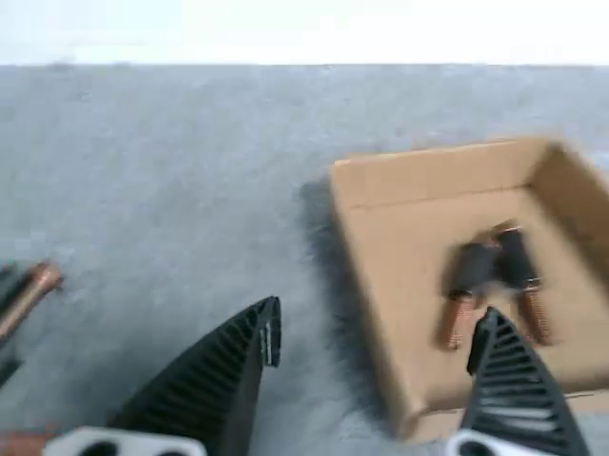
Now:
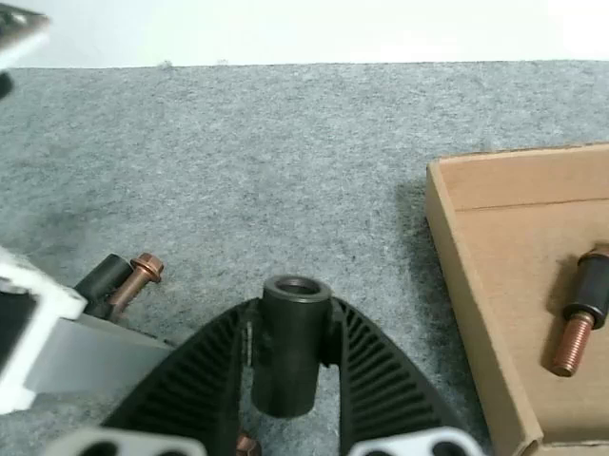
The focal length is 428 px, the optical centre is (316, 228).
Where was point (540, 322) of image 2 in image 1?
[431, 306]
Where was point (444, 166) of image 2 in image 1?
[340, 167]
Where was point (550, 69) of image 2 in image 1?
[441, 73]
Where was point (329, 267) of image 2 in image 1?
[237, 267]
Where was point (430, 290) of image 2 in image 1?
[335, 283]
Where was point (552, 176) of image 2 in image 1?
[437, 173]
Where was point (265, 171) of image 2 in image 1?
[173, 175]
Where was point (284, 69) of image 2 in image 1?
[191, 70]
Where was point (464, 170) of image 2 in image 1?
[361, 170]
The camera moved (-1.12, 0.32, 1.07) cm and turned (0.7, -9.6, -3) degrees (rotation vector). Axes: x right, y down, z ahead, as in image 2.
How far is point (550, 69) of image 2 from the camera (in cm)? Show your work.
Same point in image 1: (441, 73)
Lens distortion: small
With the camera's turn undone = (441, 73) rotated by (-0.7, 9.6, 3) degrees = (531, 78)
Shift in x = 531 - 550 = -19 px
Pixels from centre = 531 - 316 = 215 px
Depth = (focal length * move right - pixels from centre * move ahead) / shift = (428 * (-1.12) - 215 * 1.07) / (-19) = (-479.36 - 230.05) / (-19) = -709.41 / (-19) = 37.3 cm
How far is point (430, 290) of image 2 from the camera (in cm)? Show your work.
Same point in image 1: (335, 283)
Lens distortion: small
With the camera's turn undone = (335, 283) rotated by (-0.7, 9.6, 3) degrees = (405, 292)
Shift in x = 405 - 430 = -25 px
Pixels from centre = 405 - 316 = 89 px
Depth = (focal length * move right - pixels from centre * move ahead) / shift = (428 * (-1.12) - 89 * 1.07) / (-25) = (-479.36 - 95.23) / (-25) = -574.59 / (-25) = 23.0 cm
